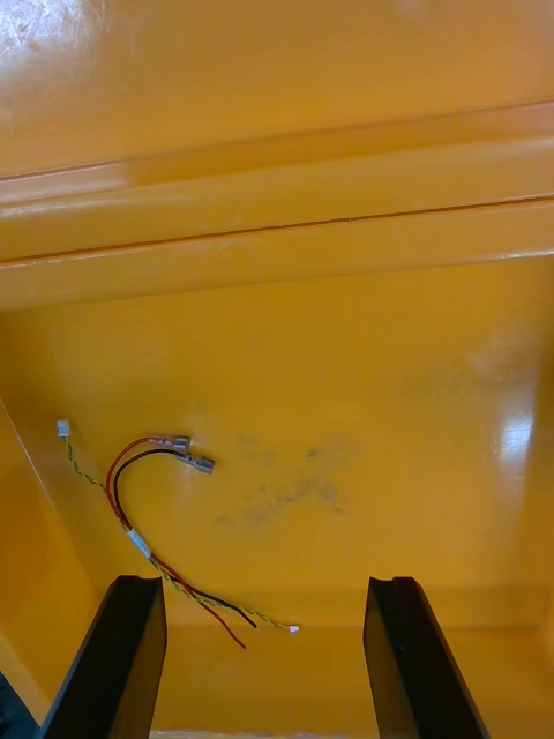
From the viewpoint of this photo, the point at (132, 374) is 22.5 cm away.
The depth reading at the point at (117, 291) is 13.5 cm.
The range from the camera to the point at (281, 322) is 20.5 cm.
